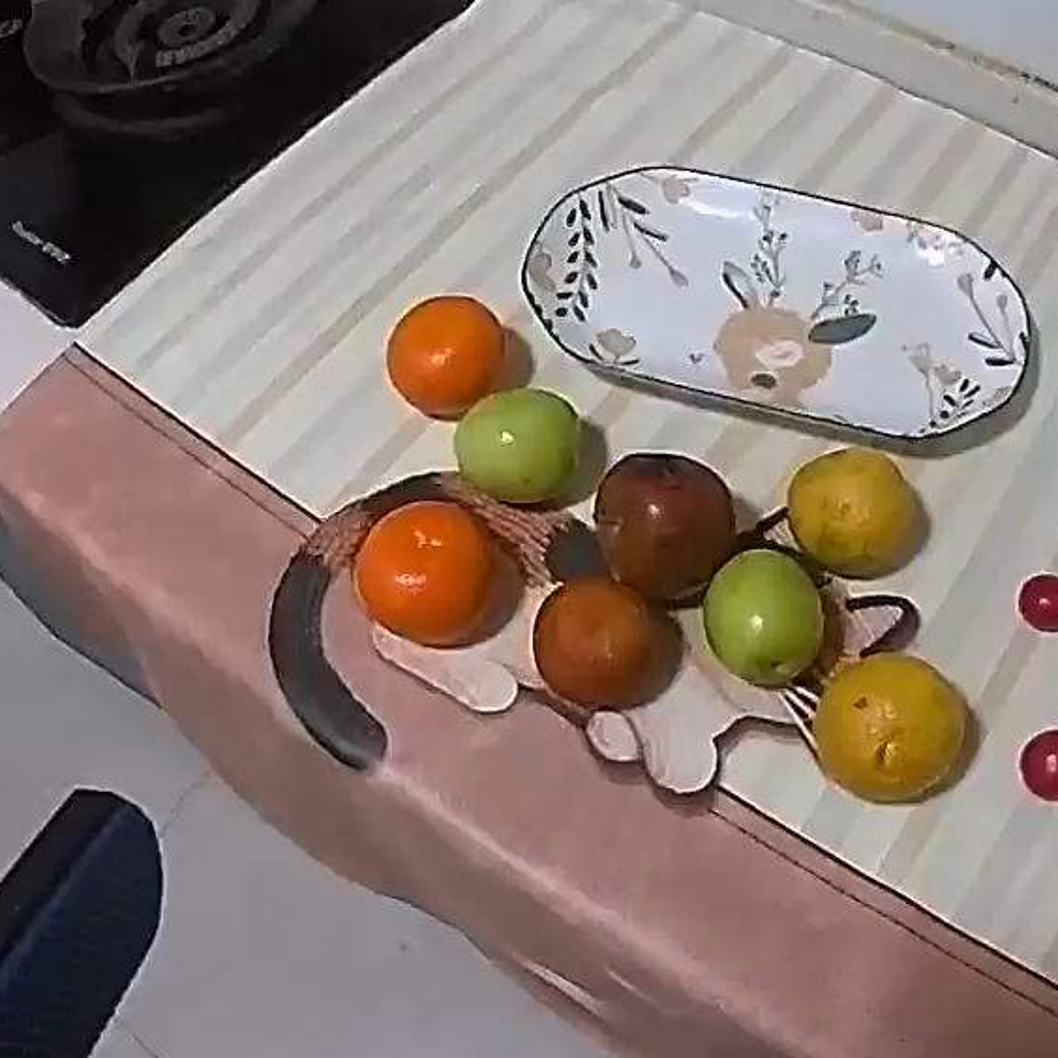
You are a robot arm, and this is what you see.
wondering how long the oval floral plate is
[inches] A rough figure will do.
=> 11
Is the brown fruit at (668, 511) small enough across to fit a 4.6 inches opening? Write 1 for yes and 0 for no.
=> 1
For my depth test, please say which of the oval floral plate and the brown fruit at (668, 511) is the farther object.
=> oval floral plate
